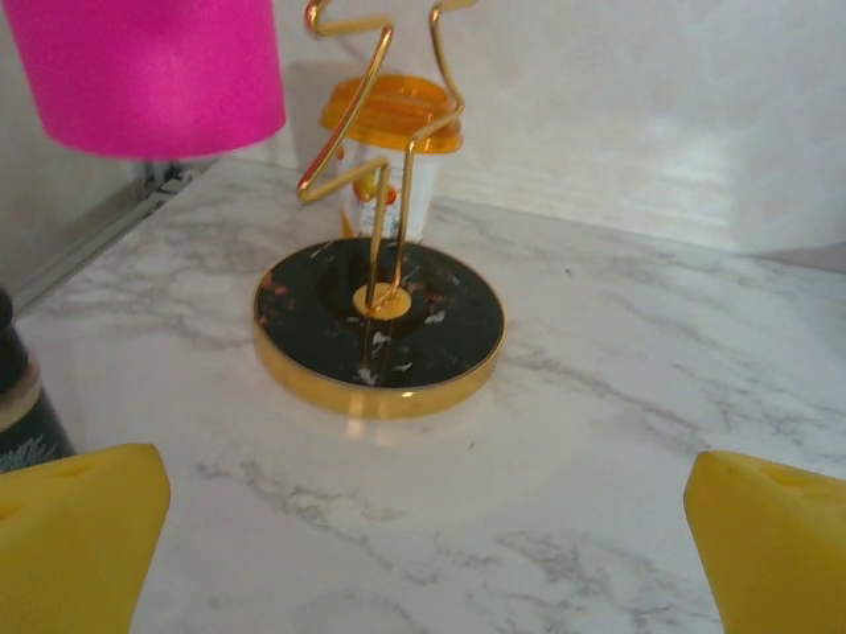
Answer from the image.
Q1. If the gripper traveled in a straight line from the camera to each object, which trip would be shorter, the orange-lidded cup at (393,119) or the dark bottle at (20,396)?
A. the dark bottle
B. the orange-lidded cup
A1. A

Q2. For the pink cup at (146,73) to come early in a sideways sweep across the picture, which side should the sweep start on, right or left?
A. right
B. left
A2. B

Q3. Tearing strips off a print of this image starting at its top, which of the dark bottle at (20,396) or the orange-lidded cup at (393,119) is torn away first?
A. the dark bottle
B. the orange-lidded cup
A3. B

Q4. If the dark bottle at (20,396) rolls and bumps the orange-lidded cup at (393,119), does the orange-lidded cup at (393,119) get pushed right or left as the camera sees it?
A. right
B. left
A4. A

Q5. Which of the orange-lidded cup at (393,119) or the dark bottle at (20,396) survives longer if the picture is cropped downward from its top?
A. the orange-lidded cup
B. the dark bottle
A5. B

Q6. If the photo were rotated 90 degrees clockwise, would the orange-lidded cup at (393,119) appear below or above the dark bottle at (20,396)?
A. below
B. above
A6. A

